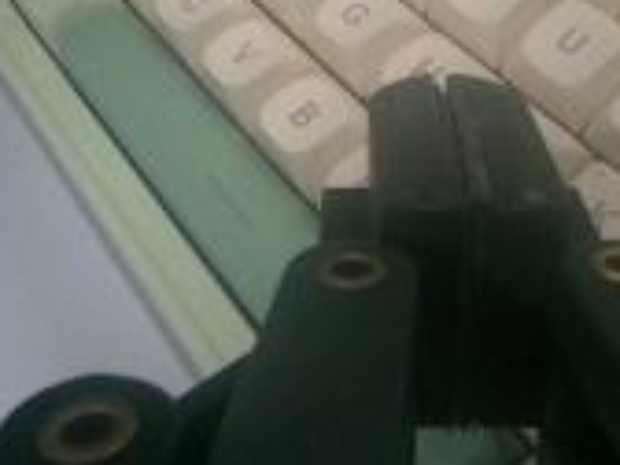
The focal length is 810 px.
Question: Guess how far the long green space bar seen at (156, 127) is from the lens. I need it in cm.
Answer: 14.4 cm.

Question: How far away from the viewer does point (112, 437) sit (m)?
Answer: 0.059 m.

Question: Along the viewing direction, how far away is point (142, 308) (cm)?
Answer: 16.1 cm.

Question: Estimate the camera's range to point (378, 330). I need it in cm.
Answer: 6.6 cm.

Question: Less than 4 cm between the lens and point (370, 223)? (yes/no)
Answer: No.

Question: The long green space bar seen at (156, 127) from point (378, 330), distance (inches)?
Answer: 3.5 in.

